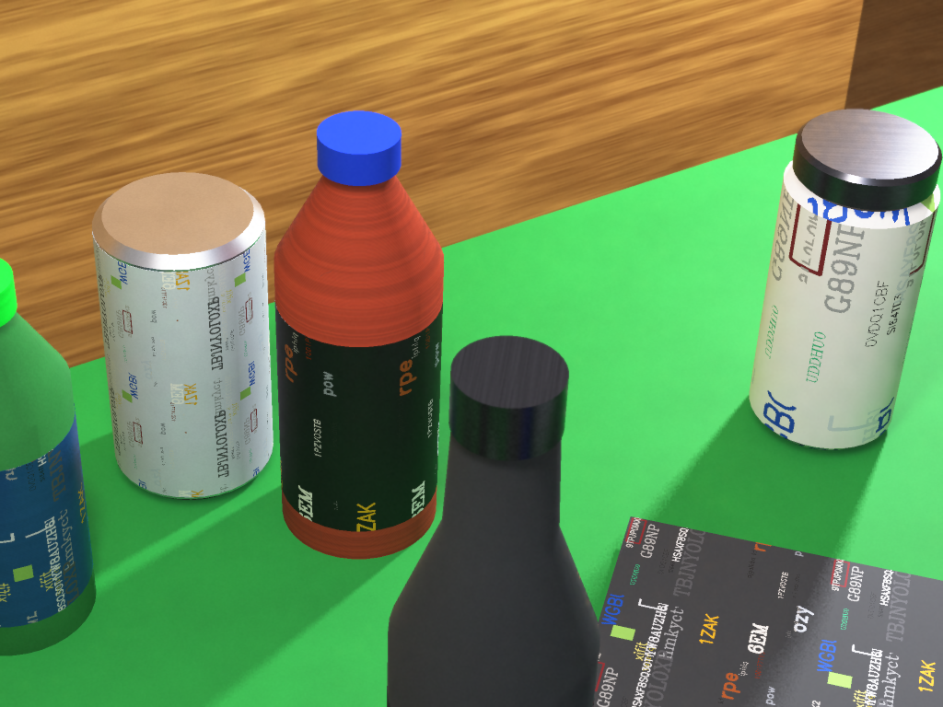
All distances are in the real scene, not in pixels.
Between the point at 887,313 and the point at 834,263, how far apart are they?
0.035m

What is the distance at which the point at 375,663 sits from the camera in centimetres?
71.0

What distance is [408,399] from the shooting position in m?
0.714

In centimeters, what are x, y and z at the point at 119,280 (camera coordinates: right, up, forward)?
(-13.3, 2.8, 71.5)

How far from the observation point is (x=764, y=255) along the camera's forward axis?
93.6 centimetres

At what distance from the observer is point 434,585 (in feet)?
1.672

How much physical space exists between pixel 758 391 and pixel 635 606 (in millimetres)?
138

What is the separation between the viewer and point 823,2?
3.802 feet

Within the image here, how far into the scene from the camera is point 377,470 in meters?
0.728

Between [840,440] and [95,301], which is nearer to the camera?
[840,440]

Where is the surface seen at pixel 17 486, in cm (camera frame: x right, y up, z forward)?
(-15.8, -4.6, 66.0)

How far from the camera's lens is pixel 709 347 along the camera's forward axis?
2.869 ft

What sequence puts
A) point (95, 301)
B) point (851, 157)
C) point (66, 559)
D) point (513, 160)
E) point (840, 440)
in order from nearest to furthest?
point (66, 559)
point (851, 157)
point (840, 440)
point (95, 301)
point (513, 160)

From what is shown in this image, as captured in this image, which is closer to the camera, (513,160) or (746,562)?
(746,562)

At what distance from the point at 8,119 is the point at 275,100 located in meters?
0.143

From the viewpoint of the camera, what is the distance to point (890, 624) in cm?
72.3

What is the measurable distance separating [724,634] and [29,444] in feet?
0.874

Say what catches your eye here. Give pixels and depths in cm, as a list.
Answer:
- jar (844, 277): 75.7 cm
- bottle (358, 350): 69.1 cm
